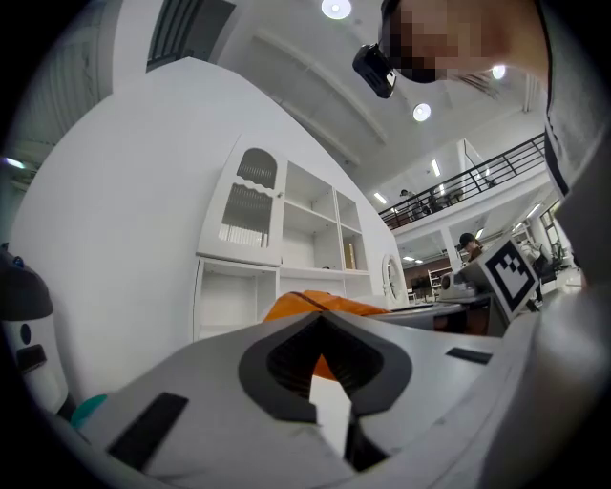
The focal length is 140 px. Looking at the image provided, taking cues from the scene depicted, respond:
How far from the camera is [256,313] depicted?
24.65 inches

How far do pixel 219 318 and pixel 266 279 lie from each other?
0.29 meters

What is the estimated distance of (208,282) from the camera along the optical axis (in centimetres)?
55.6

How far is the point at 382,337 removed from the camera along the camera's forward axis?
0.208 ft

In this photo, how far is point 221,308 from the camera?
55.2 centimetres

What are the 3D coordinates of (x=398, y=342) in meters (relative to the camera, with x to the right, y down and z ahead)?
(0.044, 0.050, 0.057)

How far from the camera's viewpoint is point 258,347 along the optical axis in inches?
2.42

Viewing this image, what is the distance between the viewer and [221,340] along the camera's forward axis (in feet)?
0.20

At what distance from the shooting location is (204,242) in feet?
1.34

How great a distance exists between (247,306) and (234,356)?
0.69 meters

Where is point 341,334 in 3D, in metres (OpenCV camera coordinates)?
(0.020, 0.060, 0.083)

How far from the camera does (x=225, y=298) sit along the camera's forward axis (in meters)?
0.58

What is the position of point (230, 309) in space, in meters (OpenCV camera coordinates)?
(-0.369, 0.310, 0.575)

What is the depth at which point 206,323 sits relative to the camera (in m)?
0.49
